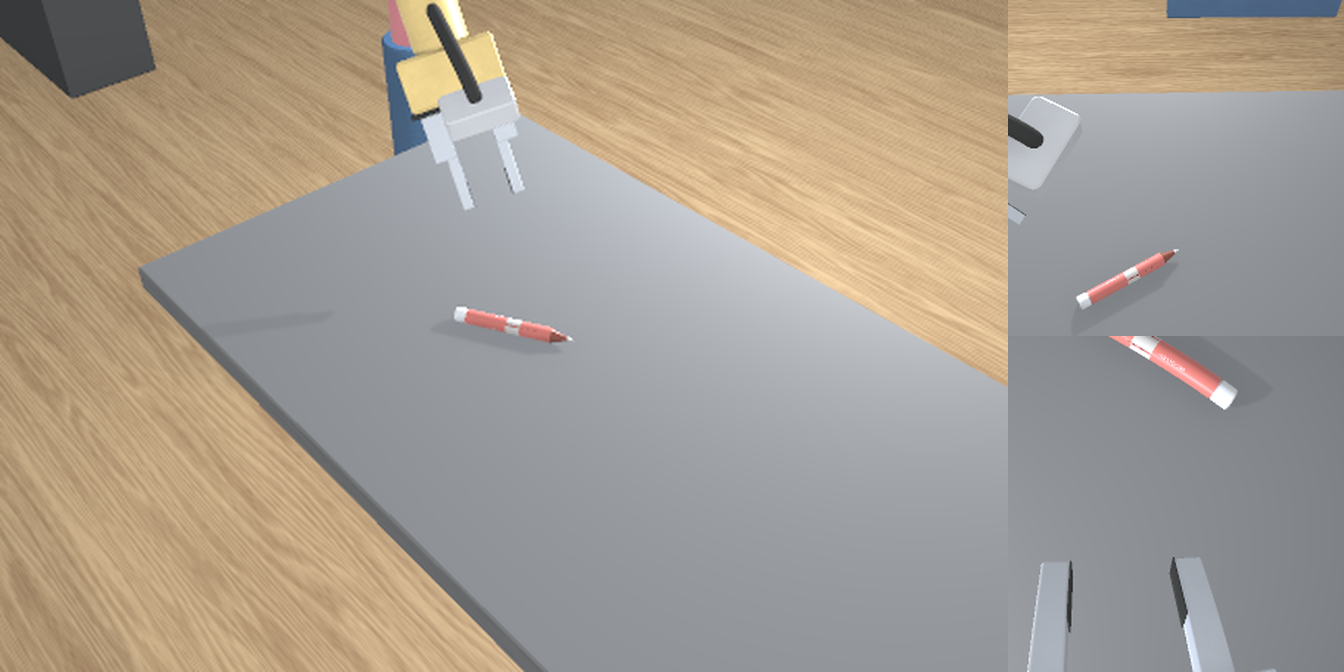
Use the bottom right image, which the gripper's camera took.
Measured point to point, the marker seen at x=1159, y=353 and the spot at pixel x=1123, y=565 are fourteen centimetres apart.
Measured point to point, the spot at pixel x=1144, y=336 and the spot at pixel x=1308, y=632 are twenty-four centimetres apart.
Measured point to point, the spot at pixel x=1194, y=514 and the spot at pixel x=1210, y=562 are three centimetres apart.
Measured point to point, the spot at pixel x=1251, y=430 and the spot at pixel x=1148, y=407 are seven centimetres apart.
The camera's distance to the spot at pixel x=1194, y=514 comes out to twenty-one centimetres.
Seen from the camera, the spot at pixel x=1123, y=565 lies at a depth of twenty-one centimetres.
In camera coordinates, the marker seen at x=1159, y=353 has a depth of eighteen centimetres.
